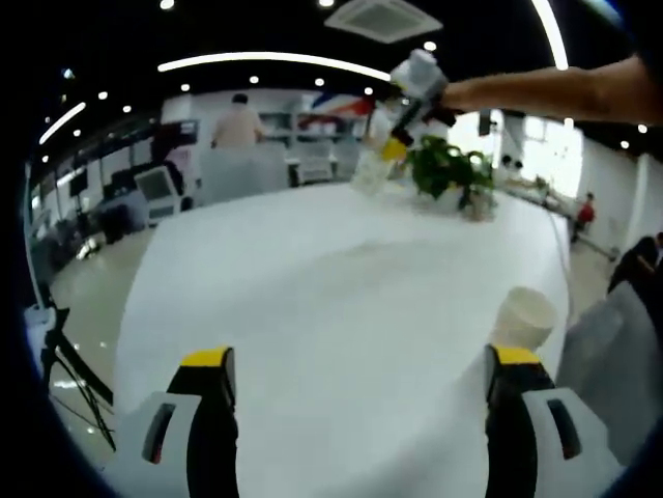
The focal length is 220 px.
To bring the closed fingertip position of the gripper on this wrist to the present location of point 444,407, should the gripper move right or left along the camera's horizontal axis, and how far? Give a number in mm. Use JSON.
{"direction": "right", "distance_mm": 104}

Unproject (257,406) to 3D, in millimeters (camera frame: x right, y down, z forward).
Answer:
(-104, 162, 181)

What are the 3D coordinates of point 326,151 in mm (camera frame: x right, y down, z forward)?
(-438, -1676, 3287)

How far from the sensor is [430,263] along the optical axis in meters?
0.470

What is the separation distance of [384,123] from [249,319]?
166.4cm

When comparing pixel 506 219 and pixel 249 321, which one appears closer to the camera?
pixel 249 321

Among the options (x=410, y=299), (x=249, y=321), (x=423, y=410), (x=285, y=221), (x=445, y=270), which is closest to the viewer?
(x=423, y=410)

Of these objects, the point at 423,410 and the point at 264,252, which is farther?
the point at 264,252

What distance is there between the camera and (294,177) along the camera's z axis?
9.071ft

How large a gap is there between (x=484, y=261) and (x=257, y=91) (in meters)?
5.497

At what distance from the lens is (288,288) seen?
371mm

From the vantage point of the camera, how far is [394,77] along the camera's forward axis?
271 millimetres

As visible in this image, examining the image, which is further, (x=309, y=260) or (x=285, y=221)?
(x=285, y=221)

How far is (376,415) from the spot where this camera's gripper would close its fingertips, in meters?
0.133

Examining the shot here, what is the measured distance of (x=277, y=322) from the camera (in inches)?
11.75

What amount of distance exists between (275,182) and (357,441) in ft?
3.688

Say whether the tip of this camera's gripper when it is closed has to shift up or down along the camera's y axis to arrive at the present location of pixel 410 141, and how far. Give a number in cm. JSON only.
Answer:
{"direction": "up", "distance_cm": 23.9}

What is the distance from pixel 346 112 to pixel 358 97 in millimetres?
668

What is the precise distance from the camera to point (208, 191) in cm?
85.1

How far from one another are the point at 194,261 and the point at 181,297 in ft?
0.449

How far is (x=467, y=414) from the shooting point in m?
0.175

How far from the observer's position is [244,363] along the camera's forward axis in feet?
0.749

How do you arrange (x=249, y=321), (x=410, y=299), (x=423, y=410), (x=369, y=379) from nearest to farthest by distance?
(x=423, y=410)
(x=369, y=379)
(x=249, y=321)
(x=410, y=299)

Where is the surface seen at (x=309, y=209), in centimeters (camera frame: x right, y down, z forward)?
(-16.1, -16.8, 77.5)

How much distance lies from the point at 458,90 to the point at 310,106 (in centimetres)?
560.9

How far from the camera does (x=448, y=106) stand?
27.6 centimetres

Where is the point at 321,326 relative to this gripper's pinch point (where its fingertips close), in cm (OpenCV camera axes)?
(-4.3, 4.9, 17.5)
